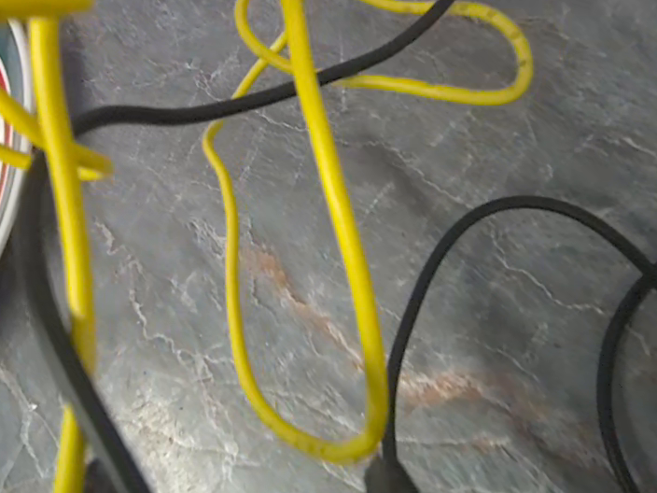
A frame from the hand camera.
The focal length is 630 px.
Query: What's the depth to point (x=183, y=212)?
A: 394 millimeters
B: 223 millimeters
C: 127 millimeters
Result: B
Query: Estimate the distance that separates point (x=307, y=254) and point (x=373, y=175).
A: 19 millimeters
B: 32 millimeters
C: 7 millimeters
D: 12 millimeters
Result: B
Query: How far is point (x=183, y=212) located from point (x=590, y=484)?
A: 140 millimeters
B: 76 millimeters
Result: A
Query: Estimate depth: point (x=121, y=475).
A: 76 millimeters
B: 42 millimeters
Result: A
